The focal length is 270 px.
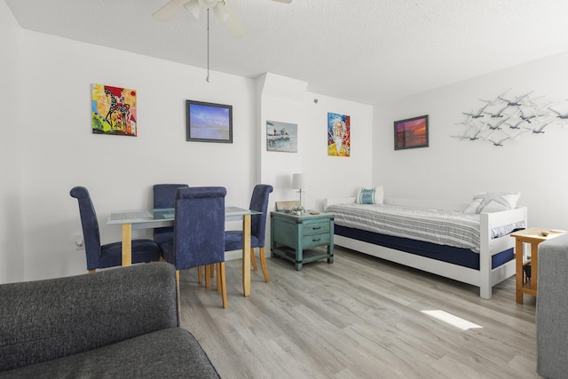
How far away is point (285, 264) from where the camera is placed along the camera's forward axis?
339 centimetres

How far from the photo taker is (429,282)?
2.72m

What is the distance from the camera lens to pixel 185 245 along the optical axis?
6.63 feet

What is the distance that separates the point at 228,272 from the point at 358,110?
3.47 m

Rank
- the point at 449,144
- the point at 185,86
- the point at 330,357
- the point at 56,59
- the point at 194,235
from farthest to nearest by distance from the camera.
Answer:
the point at 449,144 → the point at 185,86 → the point at 56,59 → the point at 194,235 → the point at 330,357

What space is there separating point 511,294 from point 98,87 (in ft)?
14.4

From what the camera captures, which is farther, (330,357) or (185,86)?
(185,86)

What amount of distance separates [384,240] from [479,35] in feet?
7.45

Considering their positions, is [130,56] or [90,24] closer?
[90,24]

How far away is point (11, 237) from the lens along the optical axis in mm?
2246

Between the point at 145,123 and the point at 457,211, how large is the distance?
13.1 ft

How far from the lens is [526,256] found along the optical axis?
2977 mm

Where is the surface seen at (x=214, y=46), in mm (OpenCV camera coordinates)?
(-715, -1467, 2793)

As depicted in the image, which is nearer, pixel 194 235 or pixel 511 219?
pixel 194 235

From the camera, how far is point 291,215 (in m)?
3.35

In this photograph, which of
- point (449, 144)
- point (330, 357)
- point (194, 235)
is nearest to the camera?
point (330, 357)

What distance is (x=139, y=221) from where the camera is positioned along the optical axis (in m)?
2.00

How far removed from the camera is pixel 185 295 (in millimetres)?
2459

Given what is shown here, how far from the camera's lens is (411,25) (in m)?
2.37

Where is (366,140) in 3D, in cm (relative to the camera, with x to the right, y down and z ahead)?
(148, -88, 492)

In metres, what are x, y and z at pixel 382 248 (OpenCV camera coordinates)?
(1.20, 0.71, 3.31)

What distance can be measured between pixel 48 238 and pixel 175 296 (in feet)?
7.87

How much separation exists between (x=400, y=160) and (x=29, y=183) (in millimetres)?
4755
